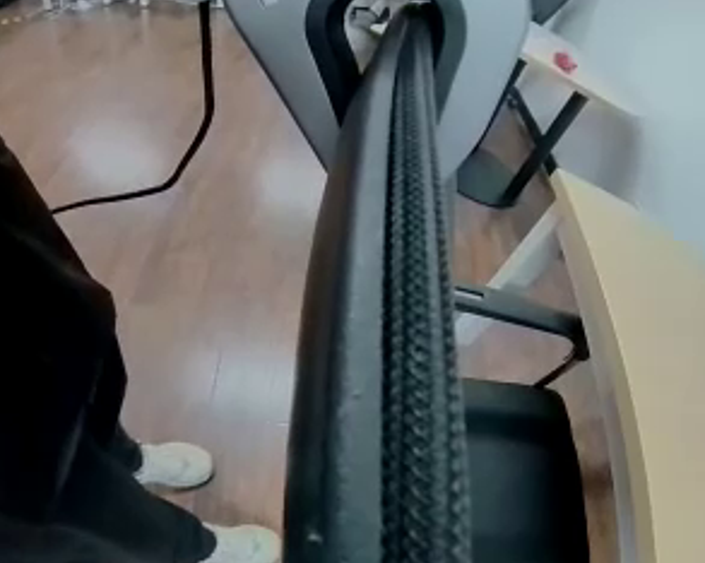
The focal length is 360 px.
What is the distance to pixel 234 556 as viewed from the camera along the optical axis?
26.80 inches

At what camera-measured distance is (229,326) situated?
112.5 centimetres

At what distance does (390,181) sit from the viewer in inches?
3.26

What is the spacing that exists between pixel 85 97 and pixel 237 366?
6.183 ft

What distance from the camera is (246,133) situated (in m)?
1.75

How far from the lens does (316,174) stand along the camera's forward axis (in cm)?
164.7

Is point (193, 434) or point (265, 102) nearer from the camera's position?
point (193, 434)

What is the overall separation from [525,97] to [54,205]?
307.8 cm

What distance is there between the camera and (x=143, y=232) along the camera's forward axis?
128.2cm

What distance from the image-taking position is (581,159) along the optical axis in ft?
6.56

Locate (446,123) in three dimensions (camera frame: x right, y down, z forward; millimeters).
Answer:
(30, -53, 119)

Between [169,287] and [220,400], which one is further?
[169,287]

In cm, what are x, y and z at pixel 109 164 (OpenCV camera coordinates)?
(-104.5, -55.4, 147.6)

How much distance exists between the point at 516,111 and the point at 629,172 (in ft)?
4.50

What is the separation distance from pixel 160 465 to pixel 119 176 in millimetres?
1228

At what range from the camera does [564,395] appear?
128.1 centimetres

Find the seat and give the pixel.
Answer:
(520, 475)

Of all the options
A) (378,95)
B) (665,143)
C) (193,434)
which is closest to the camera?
(378,95)
